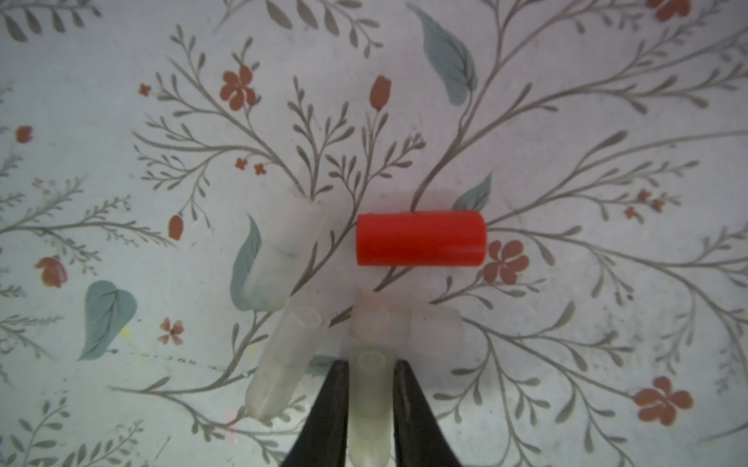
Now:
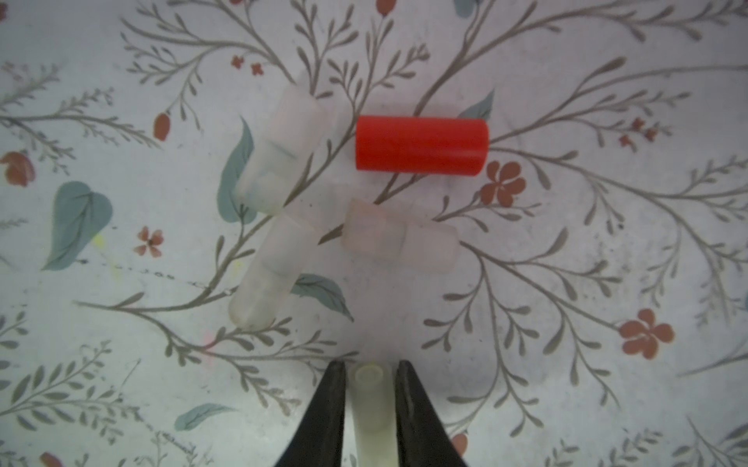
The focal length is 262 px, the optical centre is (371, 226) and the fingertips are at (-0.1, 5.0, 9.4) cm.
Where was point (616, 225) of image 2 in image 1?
[626, 296]
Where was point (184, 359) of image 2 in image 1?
[209, 436]
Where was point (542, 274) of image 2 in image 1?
[551, 347]
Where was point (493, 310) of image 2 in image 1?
[502, 383]
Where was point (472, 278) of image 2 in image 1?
[479, 353]
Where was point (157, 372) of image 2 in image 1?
[185, 448]
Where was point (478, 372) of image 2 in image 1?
[490, 442]
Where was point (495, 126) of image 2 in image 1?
[495, 207]
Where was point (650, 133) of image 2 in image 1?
[657, 203]
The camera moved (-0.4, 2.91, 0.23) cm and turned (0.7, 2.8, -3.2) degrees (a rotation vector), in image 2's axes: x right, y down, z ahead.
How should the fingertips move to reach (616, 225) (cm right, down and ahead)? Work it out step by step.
In image 1: (626, 296)
Lens distortion: small
With the camera's turn undone = (626, 296) rotated by (-0.7, -2.8, 3.2) degrees = (599, 309)
Disparity in y = 309 - 225 = 84 px
Pixels from centre = 309 - 226 = 83 px
Depth = (focal length × move down - pixels from centre × move ahead) / disparity = (262 × 2.91 - 83 × 0.23) / 84 = (762.42 - 19.09) / 84 = 743.33 / 84 = 8.8 cm
Right of the camera = (x - centre x) × depth / focal length = (616 - 371) × 8.8 / 262 = 8.2 cm
Down from the camera = (y - centre y) × depth / focal length = (225 - 226) × 8.8 / 262 = 0.0 cm
From the fingertips = (right, down, depth) - fingertips = (8.2, 0.0, 8.8) - (-0.1, 5.0, 9.4) = (8.3, -5.0, -0.6) cm
If I closed now, would that point be between the fingertips? no
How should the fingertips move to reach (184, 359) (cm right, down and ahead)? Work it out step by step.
In image 1: (209, 436)
Lens distortion: small
With the camera's turn undone = (209, 436) rotated by (-0.7, -2.8, 3.2) degrees = (177, 438)
Disparity in y = 438 - 359 = 79 px
Pixels from centre = 438 - 226 = 212 px
Depth = (focal length × move down - pixels from centre × move ahead) / disparity = (262 × 2.91 - 212 × 0.23) / 79 = (762.42 - 48.76) / 79 = 713.66 / 79 = 9.0 cm
Right of the camera ≈ -6.5 cm
Down from the camera ≈ 4.3 cm
From the fingertips = (right, down, depth) - fingertips = (-6.5, 4.3, 9.0) - (-0.1, 5.0, 9.4) = (-6.4, -0.7, -0.4) cm
If I closed now, would that point be between the fingertips? no
